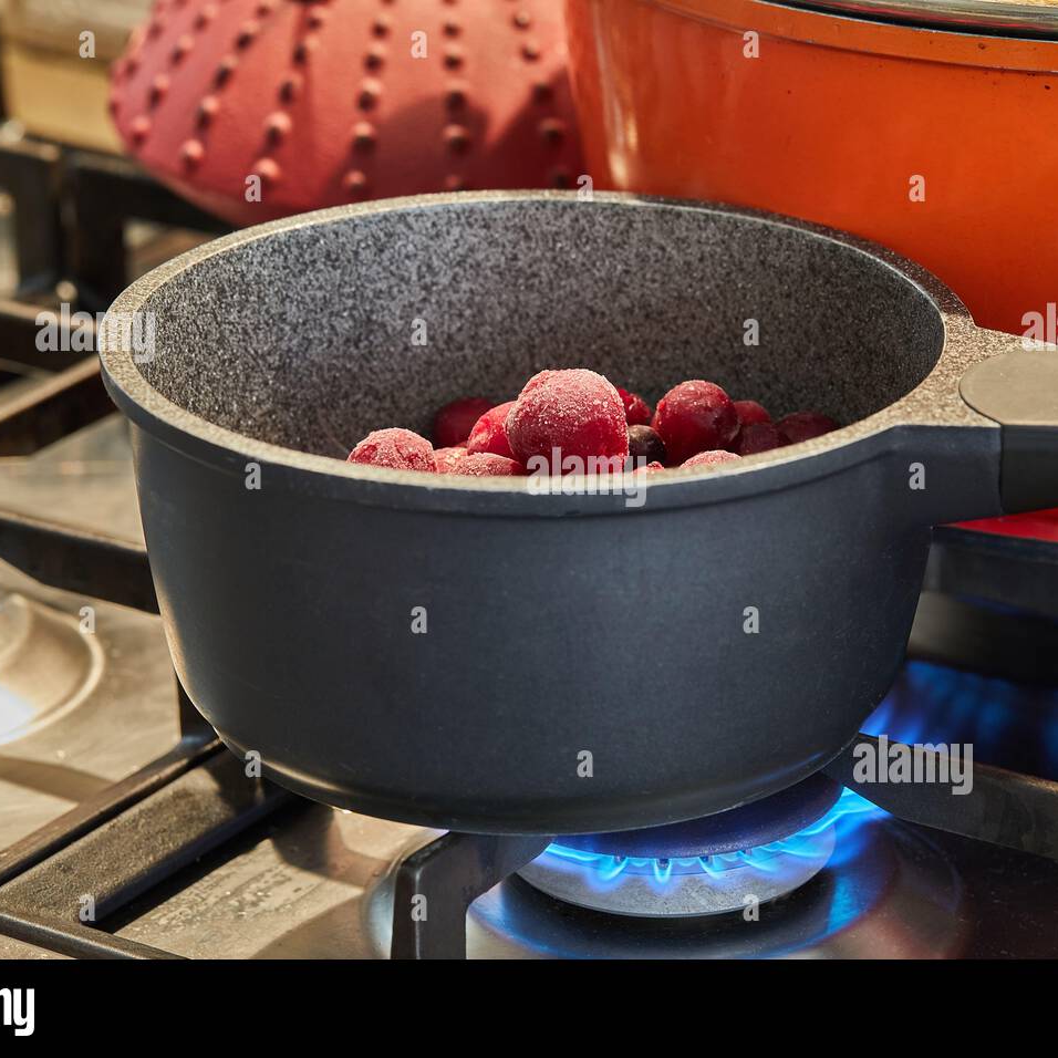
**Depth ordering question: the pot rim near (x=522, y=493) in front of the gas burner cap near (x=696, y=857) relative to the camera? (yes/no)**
yes

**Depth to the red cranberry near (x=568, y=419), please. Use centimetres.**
56.2 centimeters

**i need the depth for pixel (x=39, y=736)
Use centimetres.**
67.2 centimeters

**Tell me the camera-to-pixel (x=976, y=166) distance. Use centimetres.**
60.2 centimeters

